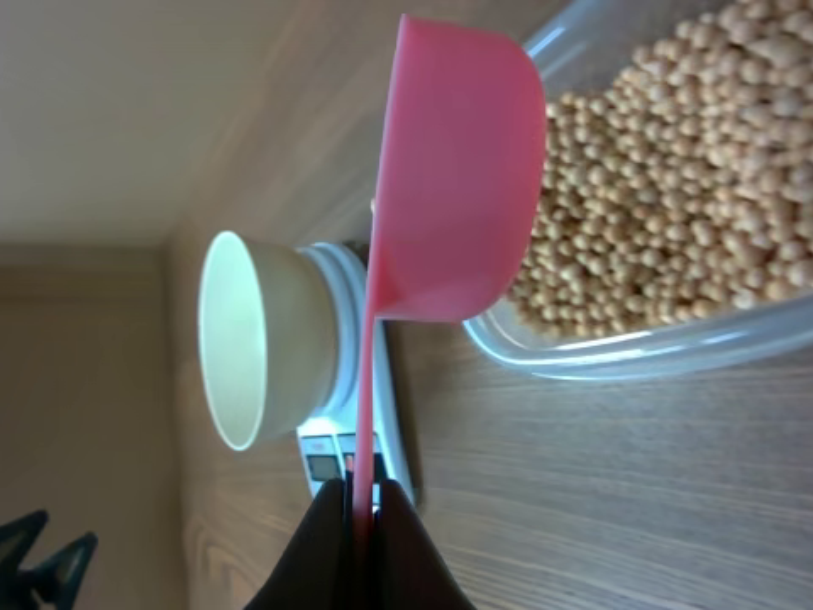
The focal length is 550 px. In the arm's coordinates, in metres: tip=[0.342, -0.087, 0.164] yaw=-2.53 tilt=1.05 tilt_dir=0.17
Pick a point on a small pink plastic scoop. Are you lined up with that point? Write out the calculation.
Small pink plastic scoop: pixel (464, 117)
Where the gripper would land if lowered straight down: (799, 394)
Offset right in the image ≈ -0.003 m
Offset up in the image ≈ 0.071 m
Image right, in the arm's axes = (cos(yaw), sin(yaw)) = (cos(-2.53), sin(-2.53)) = (-0.819, -0.574)
Image up, in the arm's axes = (-sin(yaw), cos(yaw)) = (0.574, -0.819)
Move = offset right × image right + offset up × image up = -0.003 × (-0.819, -0.574) + 0.071 × (0.574, -0.819) = (0.043, -0.056) m
Goal = tip + move = (0.342, -0.087) + (0.043, -0.056) = (0.385, -0.143) m
Distance to move = √(0.043² + (-0.056)²) = 0.071 m
Lined up (within 0.02 m)? 0.071 ≥ 0.02, so no
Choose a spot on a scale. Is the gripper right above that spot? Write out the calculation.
Scale: pixel (326, 432)
Where the gripper would land if lowered straight down: (799, 394)
Offset right in the image ≈ -0.328 m
Offset up in the image ≈ -0.093 m
Image right, in the arm's axes = (cos(yaw), sin(yaw)) = (cos(-2.53), sin(-2.53)) = (-0.819, -0.574)
Image up, in the arm's axes = (-sin(yaw), cos(yaw)) = (0.574, -0.819)
Move = offset right × image right + offset up × image up = -0.328 × (-0.819, -0.574) + (-0.093) × (0.574, -0.819) = (0.215, 0.264) m
Goal = tip + move = (0.342, -0.087) + (0.215, 0.264) = (0.557, 0.177) m
Distance to move = √(0.215² + 0.264²) = 0.340 m
Lined up (within 0.02 m)? 0.340 ≥ 0.02, so no
